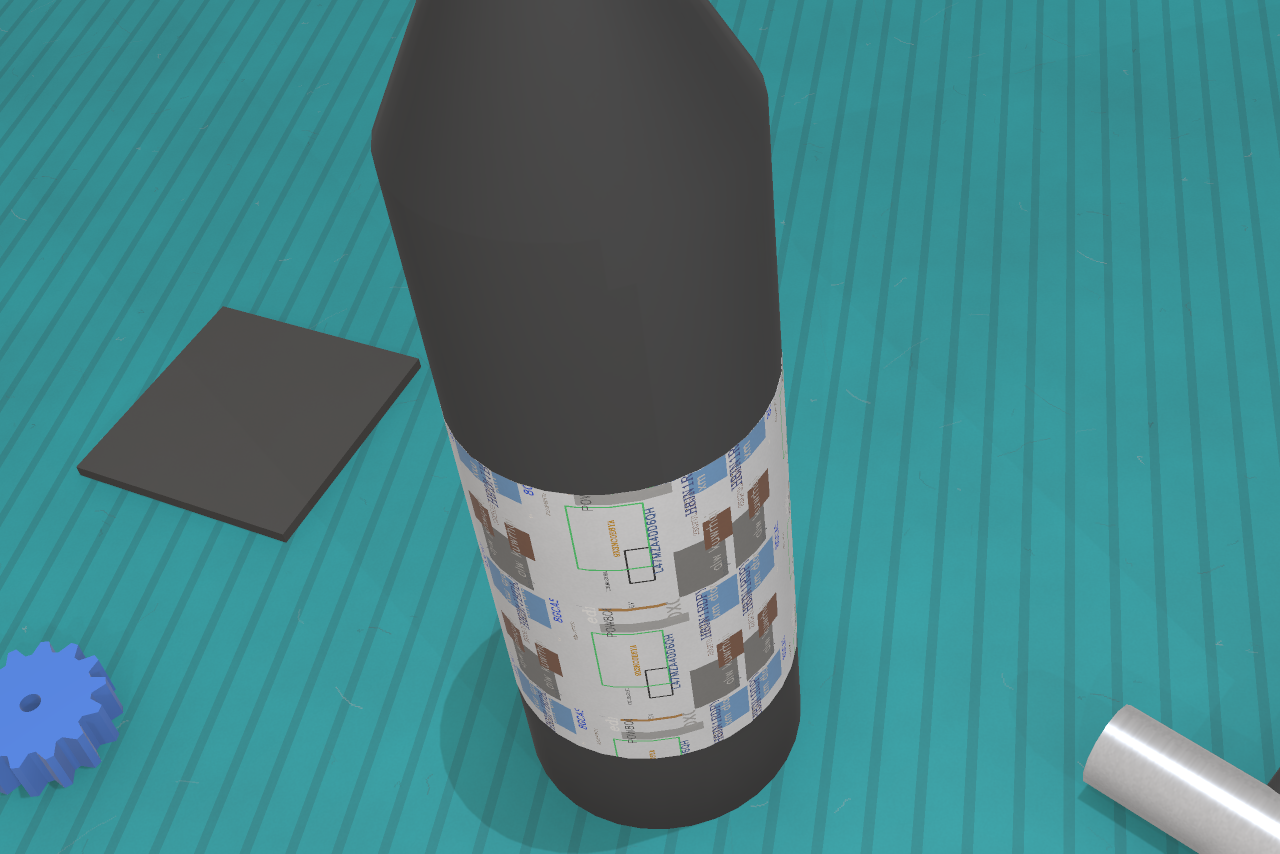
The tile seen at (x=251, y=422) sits sixty-two centimetres from the camera.
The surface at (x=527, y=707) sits forty-eight centimetres from the camera.
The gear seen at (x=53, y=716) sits fifty-two centimetres from the camera.
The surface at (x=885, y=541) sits fifty-six centimetres from the camera.
